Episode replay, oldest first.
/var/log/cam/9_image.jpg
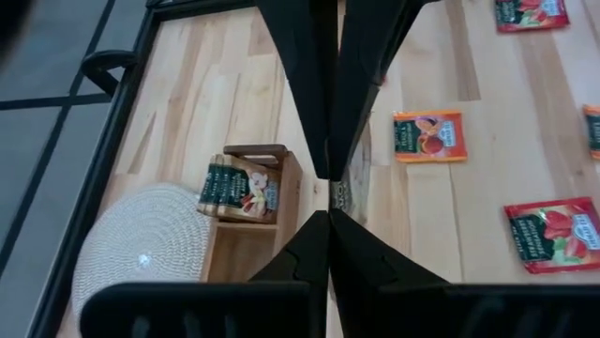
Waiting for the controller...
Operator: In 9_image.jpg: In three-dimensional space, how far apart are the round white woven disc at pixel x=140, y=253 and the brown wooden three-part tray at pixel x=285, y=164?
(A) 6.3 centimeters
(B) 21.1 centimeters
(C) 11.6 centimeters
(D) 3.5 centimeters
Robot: B
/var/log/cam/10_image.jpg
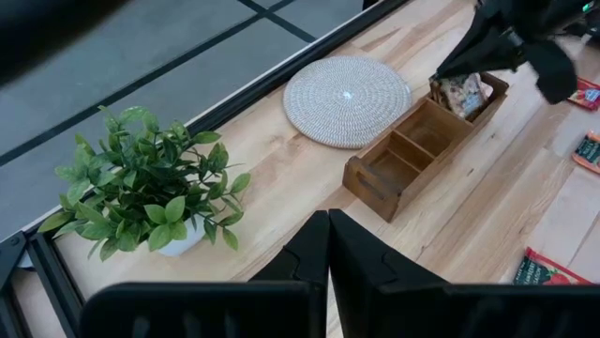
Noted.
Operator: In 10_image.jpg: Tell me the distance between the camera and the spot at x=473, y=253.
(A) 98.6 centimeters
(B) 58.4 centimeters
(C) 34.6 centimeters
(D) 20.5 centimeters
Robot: C
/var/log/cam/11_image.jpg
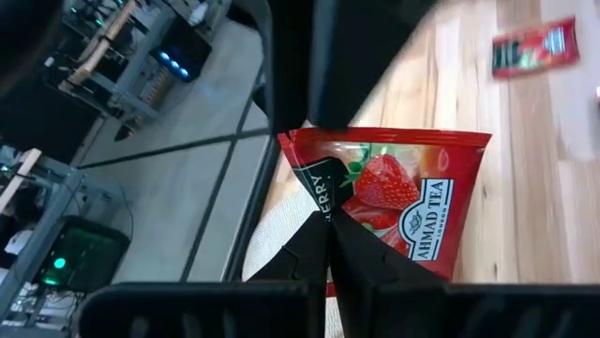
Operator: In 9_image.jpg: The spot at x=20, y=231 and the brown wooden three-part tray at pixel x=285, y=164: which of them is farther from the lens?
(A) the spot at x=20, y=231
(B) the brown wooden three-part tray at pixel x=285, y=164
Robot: A
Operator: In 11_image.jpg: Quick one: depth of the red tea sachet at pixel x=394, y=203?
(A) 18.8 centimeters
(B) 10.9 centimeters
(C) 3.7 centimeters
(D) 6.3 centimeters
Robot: B
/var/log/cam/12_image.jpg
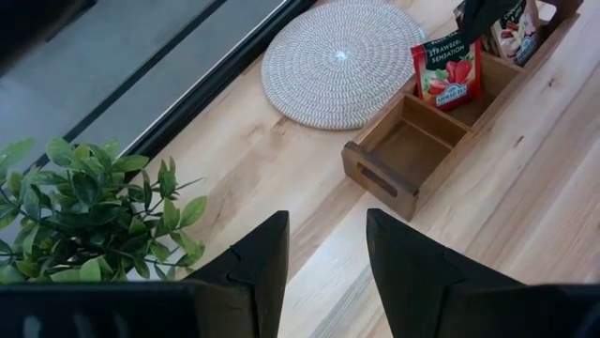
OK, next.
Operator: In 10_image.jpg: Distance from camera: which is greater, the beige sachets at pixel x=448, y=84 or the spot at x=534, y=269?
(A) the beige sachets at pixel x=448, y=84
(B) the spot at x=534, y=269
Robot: A
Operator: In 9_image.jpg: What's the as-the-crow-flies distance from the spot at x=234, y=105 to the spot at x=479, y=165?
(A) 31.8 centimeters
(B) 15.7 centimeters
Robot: A
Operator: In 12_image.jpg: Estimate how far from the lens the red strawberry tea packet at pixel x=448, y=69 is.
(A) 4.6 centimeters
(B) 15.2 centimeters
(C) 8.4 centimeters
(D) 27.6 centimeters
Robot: D
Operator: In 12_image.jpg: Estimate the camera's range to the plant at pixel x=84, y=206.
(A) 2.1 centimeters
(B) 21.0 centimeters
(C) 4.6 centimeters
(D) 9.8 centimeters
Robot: B
